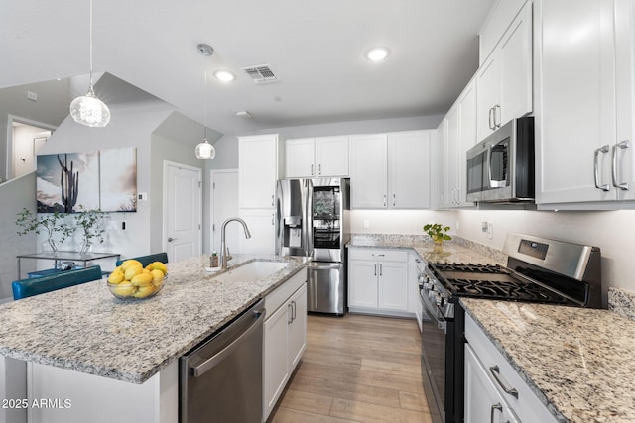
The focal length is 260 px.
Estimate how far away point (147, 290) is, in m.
1.197
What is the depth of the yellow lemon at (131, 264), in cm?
124.8
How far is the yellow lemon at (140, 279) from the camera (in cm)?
117.9
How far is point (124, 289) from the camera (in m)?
1.164
